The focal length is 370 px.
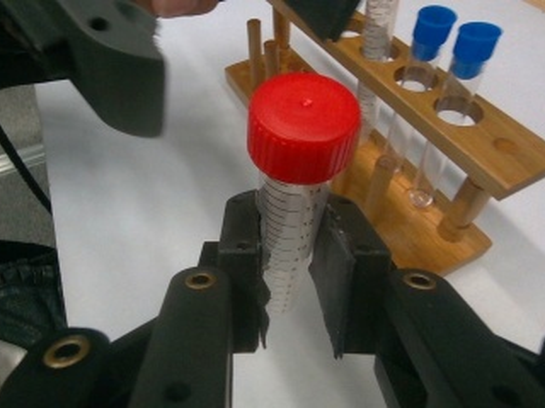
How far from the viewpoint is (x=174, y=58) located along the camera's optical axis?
37.0 centimetres

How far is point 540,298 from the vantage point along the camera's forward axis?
0.704 ft

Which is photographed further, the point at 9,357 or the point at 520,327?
the point at 9,357

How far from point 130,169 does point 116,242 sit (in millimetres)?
66

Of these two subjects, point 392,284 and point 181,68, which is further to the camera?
point 181,68

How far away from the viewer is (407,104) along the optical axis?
188 millimetres

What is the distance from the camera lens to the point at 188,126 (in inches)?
12.15

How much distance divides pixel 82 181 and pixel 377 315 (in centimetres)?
26.3

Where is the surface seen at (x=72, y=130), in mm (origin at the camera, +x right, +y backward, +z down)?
(-174, -311, -64)

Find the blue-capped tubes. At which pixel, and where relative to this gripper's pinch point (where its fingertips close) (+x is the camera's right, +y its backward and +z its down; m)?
(474, 46), offset (0.081, -0.044, -0.071)

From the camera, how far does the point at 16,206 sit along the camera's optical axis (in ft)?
3.555

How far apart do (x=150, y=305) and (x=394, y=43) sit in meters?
0.210

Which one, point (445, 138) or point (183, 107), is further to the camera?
point (183, 107)

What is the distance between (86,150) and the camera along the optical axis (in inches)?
11.66

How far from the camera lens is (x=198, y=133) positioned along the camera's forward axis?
302 millimetres

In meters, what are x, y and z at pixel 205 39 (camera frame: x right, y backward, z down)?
(-0.072, -0.387, -0.174)

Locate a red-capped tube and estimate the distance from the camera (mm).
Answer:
(292, 204), 75 mm

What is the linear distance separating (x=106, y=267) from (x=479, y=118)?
22.8 cm

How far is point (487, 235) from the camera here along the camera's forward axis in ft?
0.787
